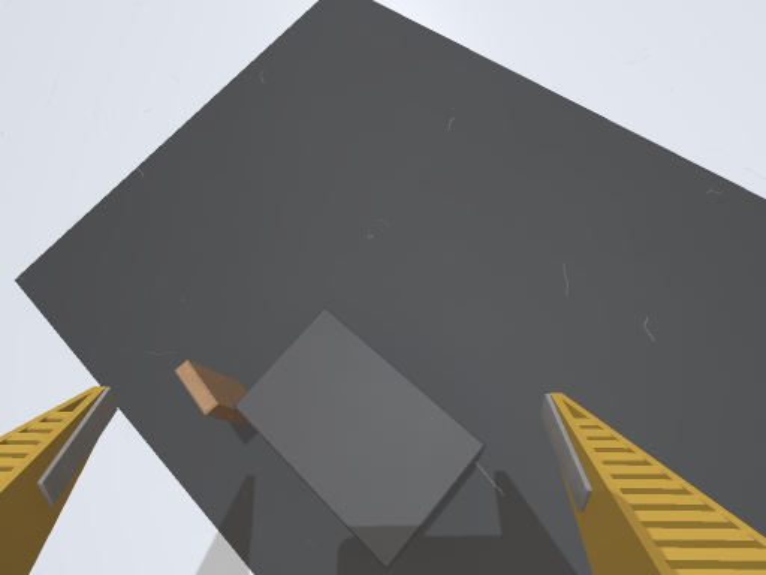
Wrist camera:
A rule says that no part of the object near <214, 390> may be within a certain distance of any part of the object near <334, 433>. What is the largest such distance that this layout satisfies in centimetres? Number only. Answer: 0.5
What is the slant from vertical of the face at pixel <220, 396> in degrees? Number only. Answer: 1
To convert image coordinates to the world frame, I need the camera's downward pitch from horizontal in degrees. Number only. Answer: 67
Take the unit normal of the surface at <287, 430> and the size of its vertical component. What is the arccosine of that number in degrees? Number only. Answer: 0
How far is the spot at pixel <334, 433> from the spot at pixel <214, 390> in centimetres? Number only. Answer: 5.4
